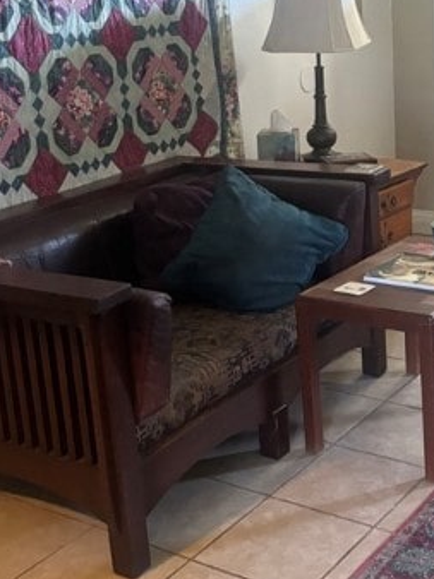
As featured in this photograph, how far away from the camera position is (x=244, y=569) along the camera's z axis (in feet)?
7.90

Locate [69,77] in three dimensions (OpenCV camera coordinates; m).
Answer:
(-0.48, -0.69, 3.23)

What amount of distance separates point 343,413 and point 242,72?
1.53 metres

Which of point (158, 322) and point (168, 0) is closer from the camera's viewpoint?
point (158, 322)

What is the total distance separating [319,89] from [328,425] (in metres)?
1.37

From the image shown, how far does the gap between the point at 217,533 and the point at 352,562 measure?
1.22 ft

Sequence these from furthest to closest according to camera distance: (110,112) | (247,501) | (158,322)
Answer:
(110,112)
(247,501)
(158,322)

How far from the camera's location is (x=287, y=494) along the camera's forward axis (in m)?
2.72

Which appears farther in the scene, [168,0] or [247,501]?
[168,0]

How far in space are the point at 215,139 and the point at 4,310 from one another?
1658 millimetres

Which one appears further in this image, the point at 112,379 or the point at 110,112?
the point at 110,112

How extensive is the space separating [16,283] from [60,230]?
0.65 metres

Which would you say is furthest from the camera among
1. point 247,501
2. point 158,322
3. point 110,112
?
point 110,112

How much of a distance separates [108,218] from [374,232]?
2.87ft

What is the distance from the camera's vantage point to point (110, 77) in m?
3.38

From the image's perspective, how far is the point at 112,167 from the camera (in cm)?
344

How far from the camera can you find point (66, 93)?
3.23 meters

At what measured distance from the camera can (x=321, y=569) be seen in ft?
7.79

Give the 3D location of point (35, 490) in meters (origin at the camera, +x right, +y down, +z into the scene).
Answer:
(-0.50, 0.56, 2.87)

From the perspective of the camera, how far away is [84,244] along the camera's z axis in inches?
118

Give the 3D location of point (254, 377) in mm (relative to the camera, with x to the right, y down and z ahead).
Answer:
(107, 243, 2769)

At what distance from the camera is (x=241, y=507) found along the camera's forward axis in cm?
267

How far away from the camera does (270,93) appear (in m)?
4.11
